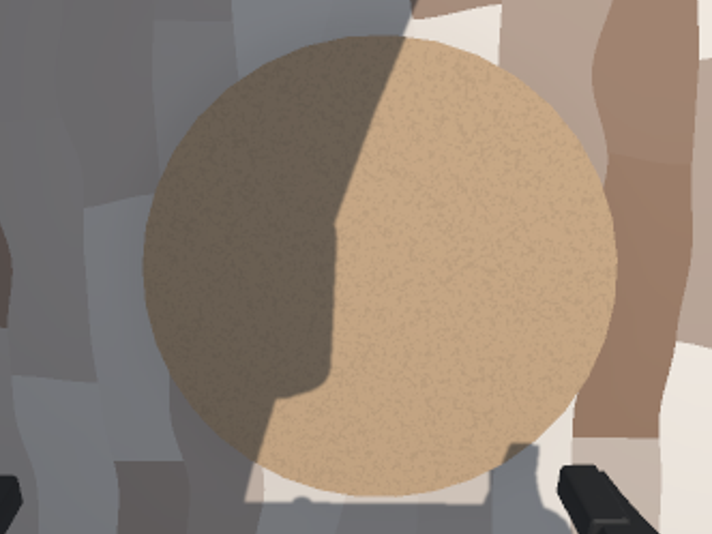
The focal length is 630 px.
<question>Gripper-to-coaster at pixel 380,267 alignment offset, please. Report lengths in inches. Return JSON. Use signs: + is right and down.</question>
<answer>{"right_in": 0.8, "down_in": -1.3}</answer>
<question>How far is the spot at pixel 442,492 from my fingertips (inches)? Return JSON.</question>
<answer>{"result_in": 1.9}</answer>
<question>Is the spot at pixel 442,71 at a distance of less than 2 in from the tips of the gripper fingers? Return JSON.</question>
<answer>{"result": false}</answer>
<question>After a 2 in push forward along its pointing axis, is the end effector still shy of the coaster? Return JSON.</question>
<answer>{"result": false}</answer>
